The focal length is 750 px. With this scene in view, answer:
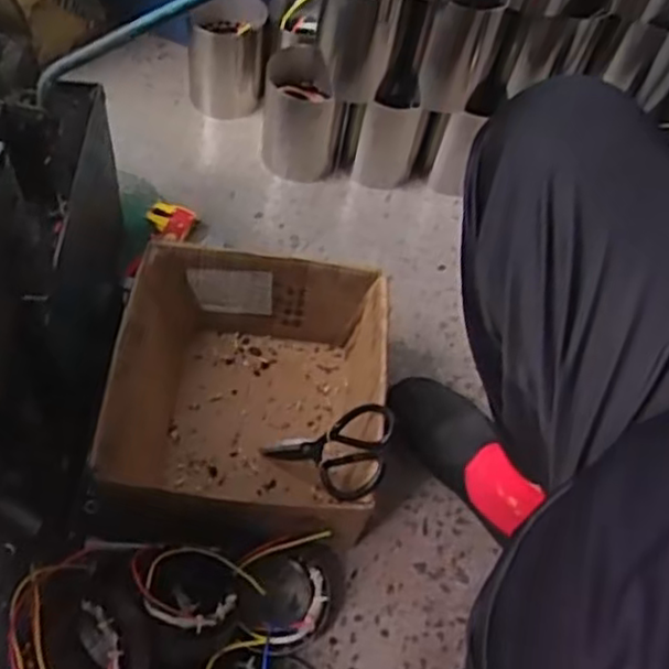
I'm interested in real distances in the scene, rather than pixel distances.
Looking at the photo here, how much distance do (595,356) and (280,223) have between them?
668mm

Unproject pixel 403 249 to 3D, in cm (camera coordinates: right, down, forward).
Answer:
(10.4, -12.9, 114.8)

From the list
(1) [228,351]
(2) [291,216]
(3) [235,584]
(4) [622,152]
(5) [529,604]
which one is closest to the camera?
(5) [529,604]

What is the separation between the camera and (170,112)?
1.224 metres

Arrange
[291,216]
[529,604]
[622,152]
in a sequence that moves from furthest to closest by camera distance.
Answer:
[291,216]
[622,152]
[529,604]

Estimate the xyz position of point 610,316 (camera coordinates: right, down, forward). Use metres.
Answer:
(0.193, -0.013, 0.544)

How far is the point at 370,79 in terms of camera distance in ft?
4.554

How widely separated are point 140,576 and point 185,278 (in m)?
0.361

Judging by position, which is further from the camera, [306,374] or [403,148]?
[403,148]

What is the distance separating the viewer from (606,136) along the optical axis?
533mm

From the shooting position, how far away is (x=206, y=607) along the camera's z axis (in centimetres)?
75.7

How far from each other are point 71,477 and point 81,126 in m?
0.402

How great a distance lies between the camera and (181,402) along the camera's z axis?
0.921 meters

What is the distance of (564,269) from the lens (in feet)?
1.773

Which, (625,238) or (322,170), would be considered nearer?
(625,238)

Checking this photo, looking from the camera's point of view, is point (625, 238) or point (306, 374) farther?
point (306, 374)

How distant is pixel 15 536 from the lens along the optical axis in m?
0.779

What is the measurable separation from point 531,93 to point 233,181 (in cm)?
69.2

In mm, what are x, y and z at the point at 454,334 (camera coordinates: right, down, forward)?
(167, 0, 1067)

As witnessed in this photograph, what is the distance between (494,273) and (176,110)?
2.725 ft

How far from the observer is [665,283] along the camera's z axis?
533 millimetres

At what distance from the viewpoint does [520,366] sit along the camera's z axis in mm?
580

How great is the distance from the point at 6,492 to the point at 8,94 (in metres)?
0.410
